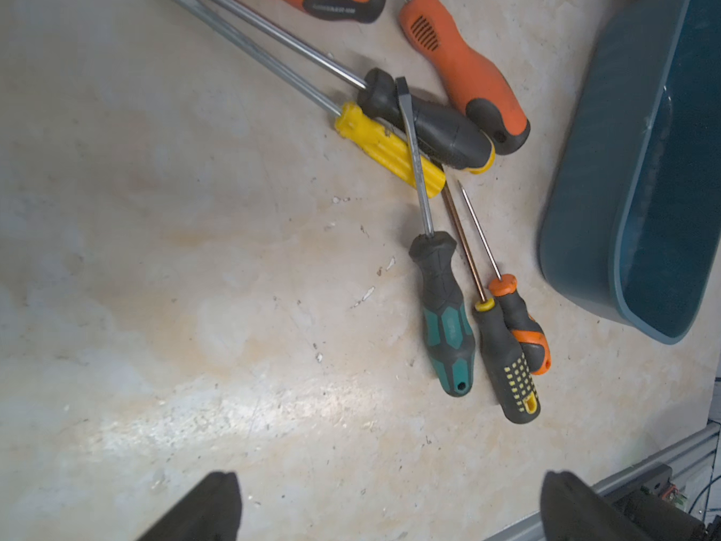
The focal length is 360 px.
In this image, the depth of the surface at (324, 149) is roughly 183 mm.
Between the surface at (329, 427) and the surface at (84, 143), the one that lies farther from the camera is the surface at (329, 427).
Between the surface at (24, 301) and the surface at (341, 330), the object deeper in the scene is the surface at (341, 330).
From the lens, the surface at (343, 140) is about 187 mm away.
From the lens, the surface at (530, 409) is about 247 mm away.
